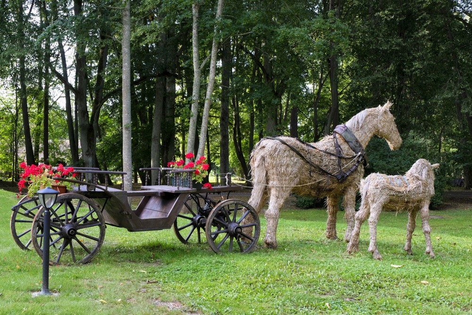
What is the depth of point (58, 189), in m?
7.27
